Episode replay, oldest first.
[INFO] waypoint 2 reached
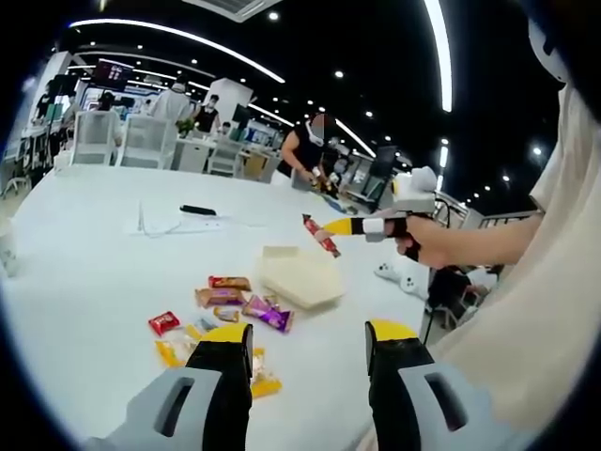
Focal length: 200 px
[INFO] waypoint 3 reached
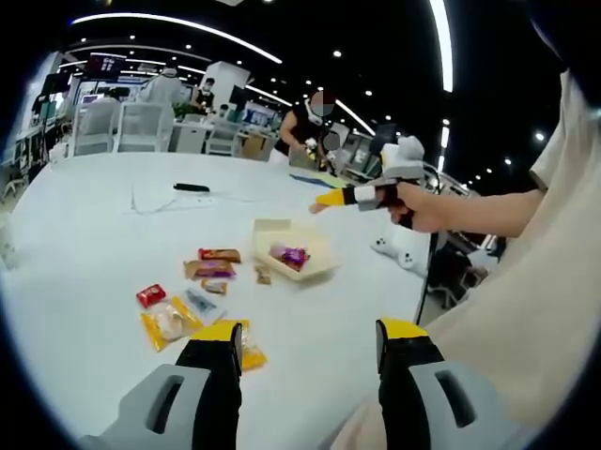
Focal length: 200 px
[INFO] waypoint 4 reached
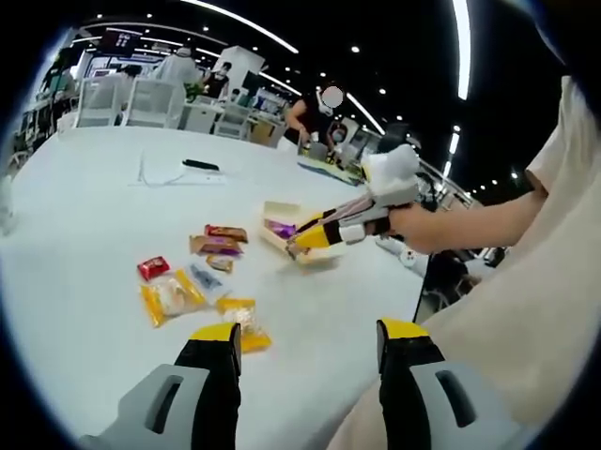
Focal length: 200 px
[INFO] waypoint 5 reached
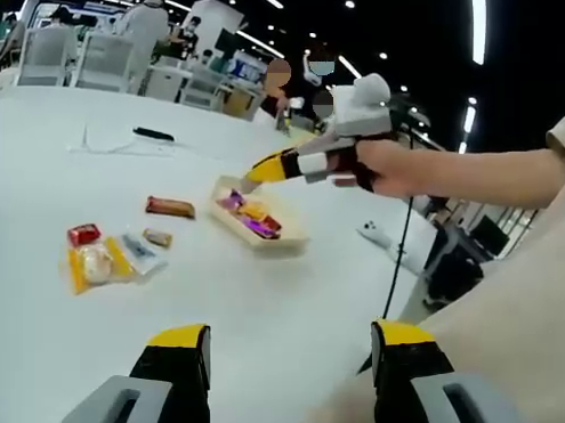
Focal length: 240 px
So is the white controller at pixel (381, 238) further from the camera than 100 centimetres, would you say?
no
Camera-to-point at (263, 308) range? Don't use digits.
twenty-nine centimetres
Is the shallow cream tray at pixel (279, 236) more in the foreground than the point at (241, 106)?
yes
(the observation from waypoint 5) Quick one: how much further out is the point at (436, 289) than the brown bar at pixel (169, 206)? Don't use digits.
one hundred ninety-two centimetres
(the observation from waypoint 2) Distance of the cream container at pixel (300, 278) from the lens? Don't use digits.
forty-seven centimetres
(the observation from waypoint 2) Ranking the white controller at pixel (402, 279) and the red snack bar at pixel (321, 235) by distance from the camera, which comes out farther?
the white controller
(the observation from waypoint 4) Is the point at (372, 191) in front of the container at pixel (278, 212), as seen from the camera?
yes
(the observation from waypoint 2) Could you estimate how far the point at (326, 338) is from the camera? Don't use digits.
thirty-two centimetres
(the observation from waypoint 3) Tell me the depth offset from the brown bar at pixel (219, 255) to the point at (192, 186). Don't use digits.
nineteen centimetres
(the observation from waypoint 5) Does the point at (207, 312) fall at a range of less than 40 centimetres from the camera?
yes
